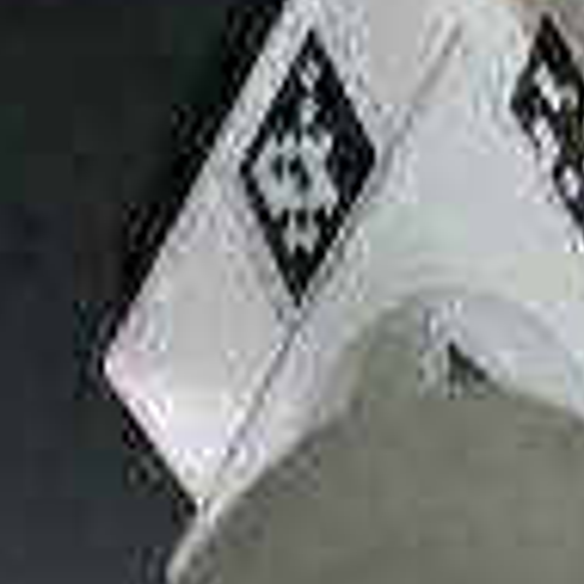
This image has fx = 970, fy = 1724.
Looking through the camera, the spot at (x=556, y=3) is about 16.6cm away.
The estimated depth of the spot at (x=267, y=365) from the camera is 16.7cm.
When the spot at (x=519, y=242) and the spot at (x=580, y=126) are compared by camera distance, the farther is the spot at (x=580, y=126).
